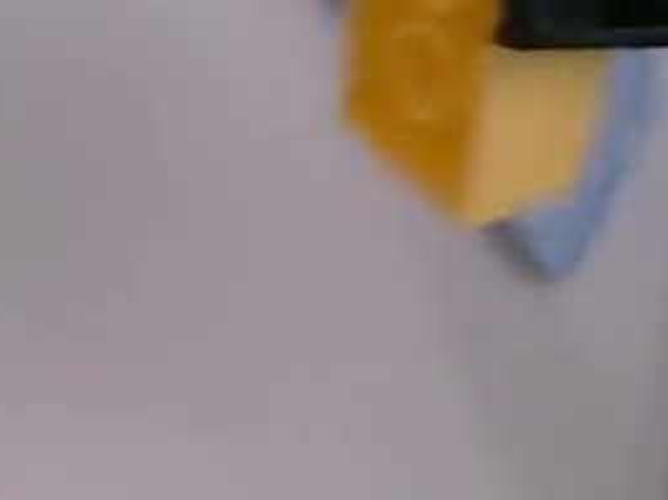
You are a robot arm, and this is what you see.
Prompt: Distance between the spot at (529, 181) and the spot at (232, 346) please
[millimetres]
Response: 211 millimetres.

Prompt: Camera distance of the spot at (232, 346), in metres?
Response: 0.329 metres.

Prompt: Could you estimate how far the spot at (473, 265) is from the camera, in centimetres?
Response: 46.4 centimetres.

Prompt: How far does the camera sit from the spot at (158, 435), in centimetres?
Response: 29.1 centimetres.

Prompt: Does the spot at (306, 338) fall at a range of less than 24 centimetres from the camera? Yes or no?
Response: No.

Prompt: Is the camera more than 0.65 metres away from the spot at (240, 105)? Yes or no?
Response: No.

